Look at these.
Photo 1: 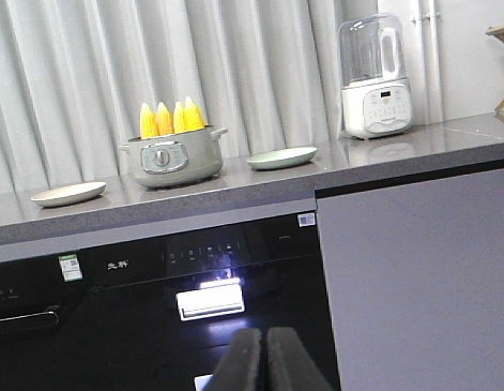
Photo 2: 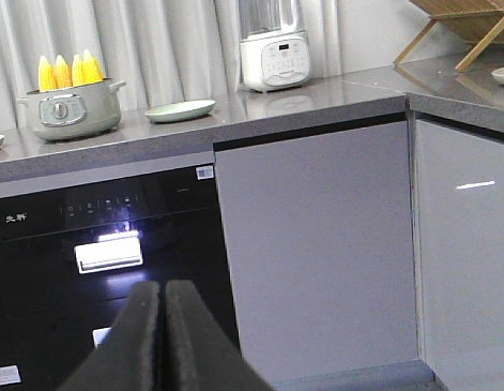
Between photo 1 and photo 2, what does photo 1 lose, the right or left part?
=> Right.
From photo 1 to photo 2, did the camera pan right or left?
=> Right.
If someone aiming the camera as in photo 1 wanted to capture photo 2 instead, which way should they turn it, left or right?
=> Right.
